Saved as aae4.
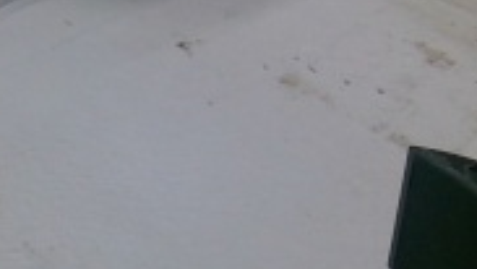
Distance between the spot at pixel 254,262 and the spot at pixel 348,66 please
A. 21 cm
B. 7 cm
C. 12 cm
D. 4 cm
C
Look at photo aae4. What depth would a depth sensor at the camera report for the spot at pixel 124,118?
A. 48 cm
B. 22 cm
B
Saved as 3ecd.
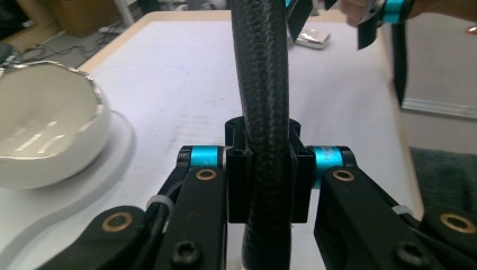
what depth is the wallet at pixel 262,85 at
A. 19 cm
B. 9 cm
B
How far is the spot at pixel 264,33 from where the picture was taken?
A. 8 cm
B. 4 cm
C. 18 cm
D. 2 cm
A
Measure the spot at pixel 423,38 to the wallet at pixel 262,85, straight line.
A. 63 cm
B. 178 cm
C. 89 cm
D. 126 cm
B
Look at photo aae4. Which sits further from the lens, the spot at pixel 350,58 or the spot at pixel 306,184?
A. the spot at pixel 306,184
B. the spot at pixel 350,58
B
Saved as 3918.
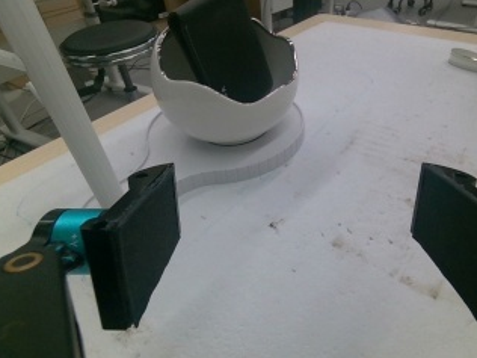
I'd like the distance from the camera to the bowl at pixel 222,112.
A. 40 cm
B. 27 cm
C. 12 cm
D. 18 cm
B
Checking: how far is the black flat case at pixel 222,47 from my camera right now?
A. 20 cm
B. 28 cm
B
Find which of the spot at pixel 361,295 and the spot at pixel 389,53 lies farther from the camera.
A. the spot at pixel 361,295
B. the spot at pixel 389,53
B
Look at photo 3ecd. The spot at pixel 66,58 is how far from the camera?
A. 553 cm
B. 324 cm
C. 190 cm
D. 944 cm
C
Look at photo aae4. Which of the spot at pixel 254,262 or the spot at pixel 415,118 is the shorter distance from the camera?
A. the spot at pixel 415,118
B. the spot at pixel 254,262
B
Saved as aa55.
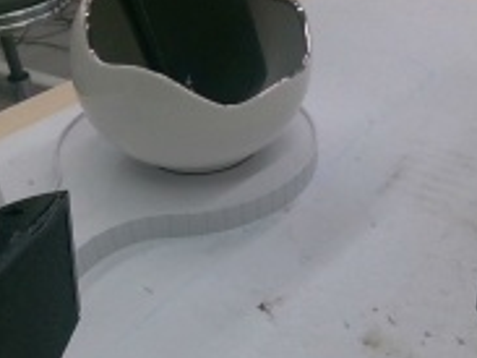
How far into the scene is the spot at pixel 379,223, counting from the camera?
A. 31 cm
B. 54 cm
A
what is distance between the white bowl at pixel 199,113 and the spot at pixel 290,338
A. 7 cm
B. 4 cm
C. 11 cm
C
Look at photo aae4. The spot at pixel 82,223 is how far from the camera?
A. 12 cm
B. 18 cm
B
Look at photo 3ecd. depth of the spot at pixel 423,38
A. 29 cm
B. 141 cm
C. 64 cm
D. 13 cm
B
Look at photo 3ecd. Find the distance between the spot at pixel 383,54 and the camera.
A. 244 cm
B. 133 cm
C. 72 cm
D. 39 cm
D
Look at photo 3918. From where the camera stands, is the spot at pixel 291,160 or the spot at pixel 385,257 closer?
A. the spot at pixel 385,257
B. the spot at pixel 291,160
A
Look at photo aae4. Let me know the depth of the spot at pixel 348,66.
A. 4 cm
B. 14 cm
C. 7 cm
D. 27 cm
D
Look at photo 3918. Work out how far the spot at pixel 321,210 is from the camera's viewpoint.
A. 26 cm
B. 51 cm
A
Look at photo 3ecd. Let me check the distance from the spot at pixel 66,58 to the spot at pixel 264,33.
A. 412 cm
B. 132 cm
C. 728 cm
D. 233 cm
D
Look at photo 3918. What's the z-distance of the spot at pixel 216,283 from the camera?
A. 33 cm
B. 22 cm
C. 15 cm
B
